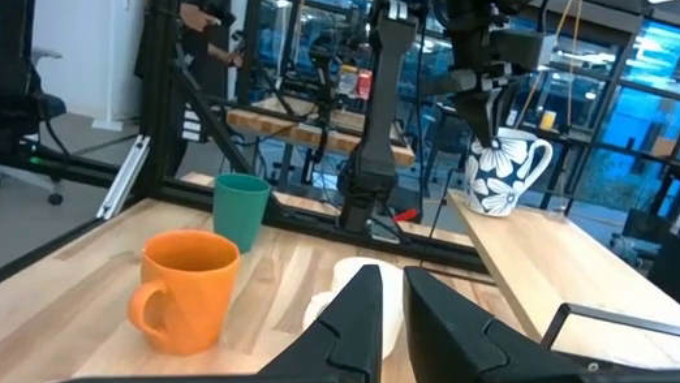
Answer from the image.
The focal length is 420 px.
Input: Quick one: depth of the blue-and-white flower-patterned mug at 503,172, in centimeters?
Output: That's 53.1 cm.
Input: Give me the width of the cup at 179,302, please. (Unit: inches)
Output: Just about 3.2 in.
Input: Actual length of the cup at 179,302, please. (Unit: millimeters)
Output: About 119 mm, I think.
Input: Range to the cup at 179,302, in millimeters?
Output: Around 372 mm.
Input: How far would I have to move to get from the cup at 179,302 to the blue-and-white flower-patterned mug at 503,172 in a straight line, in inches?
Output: Best guess: 15.6 in.
